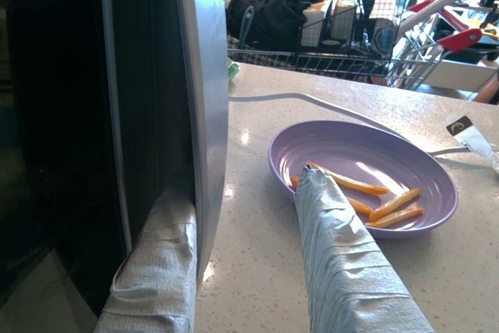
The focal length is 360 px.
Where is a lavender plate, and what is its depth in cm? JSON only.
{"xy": [364, 153], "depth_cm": 43.6}
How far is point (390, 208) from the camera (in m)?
0.351
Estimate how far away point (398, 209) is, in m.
0.363
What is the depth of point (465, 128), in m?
0.447
